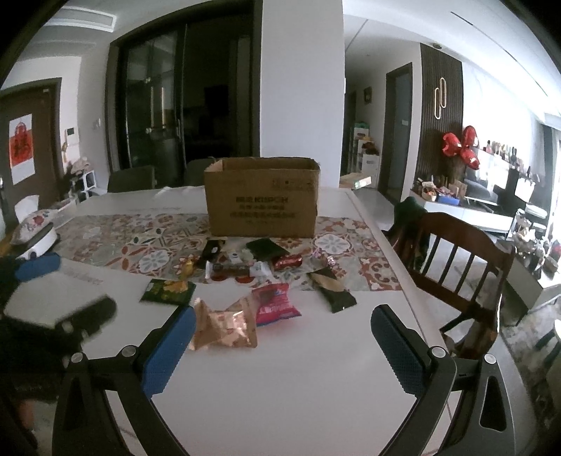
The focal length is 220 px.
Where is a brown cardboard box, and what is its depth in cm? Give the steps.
Pixel: (263, 196)
Edge pixels: (205, 197), (317, 197)
Apparent size = 317 - 205 = 112 px
True size: about 22.8 cm
Depth = focal length * true size / apparent size = 220 * 22.8 / 112 = 44.8 cm
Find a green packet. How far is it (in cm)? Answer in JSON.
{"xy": [168, 291], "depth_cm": 29.9}
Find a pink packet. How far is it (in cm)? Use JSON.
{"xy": [275, 303], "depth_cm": 27.5}
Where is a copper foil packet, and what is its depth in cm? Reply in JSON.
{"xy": [224, 326], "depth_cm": 22.8}
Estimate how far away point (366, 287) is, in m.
0.332
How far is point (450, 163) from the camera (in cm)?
193.3
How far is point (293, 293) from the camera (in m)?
0.324
